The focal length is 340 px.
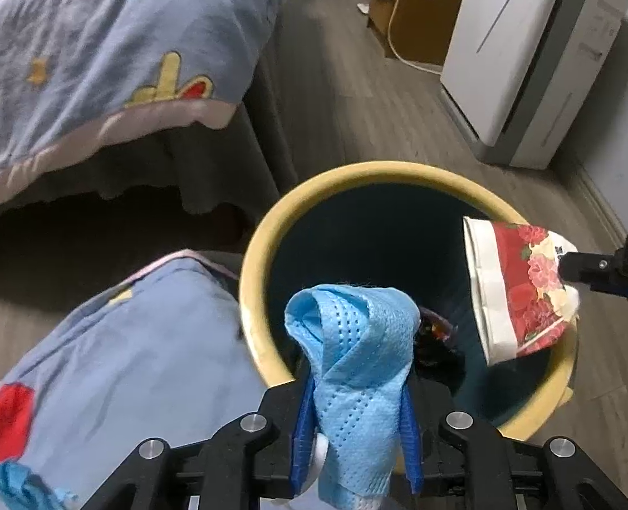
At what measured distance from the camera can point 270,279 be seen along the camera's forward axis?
0.793 ft

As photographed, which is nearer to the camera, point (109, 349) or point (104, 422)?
point (104, 422)

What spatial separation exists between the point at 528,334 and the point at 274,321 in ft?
0.539

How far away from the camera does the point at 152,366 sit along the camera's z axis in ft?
0.698

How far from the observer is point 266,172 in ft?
1.480

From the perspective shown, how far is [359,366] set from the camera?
0.089 m

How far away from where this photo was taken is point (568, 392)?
7.09 inches

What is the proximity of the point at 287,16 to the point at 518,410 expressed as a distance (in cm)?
190.6

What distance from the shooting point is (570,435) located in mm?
372

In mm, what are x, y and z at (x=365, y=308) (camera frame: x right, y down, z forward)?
(14, 15, 93)

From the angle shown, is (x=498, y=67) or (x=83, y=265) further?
(x=498, y=67)

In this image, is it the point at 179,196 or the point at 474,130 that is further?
the point at 474,130

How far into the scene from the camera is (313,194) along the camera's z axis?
11.04 inches

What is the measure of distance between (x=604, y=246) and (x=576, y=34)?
506mm

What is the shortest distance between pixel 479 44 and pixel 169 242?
0.841m

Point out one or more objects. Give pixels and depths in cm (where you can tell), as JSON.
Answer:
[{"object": "bed", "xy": [82, 44]}, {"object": "crumpled blue face mask", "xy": [355, 362], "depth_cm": 8.9}, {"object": "yellow-rimmed trash bin", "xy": [271, 261], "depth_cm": 24.6}, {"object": "white appliance", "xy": [528, 55], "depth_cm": 51.7}]

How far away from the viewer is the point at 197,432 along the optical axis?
0.190 metres

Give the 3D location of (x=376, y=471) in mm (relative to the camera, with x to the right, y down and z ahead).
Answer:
(17, 66, 88)
